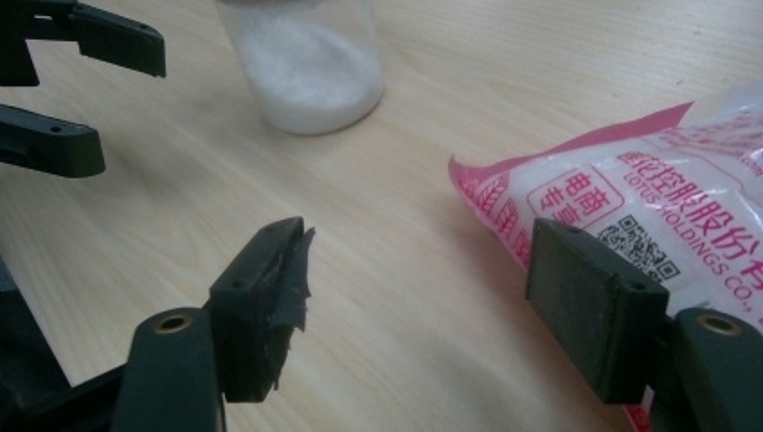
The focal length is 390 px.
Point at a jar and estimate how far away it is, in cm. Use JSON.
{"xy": [310, 62], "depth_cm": 19.3}
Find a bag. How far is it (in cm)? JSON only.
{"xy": [650, 206], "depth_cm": 11.1}
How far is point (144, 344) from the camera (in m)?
0.052
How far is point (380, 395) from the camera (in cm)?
13.6
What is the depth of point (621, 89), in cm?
22.2
